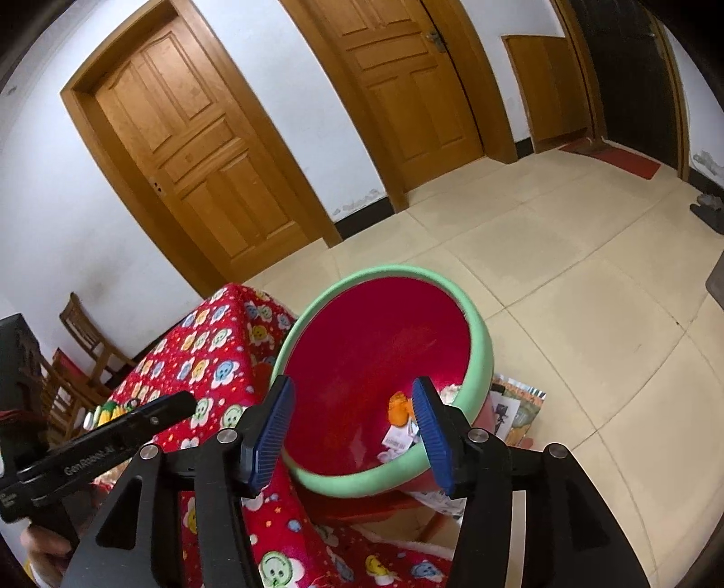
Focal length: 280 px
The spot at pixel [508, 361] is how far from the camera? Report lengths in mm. About 697 mm.
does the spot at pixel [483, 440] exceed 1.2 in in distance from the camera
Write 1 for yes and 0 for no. 1
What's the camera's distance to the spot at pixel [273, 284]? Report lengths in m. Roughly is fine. About 1.63 m.
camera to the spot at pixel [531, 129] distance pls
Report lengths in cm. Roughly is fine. About 133 cm.
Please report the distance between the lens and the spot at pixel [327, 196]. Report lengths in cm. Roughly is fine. About 144 cm.
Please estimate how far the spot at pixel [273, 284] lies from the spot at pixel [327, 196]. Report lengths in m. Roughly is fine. About 0.61 m.
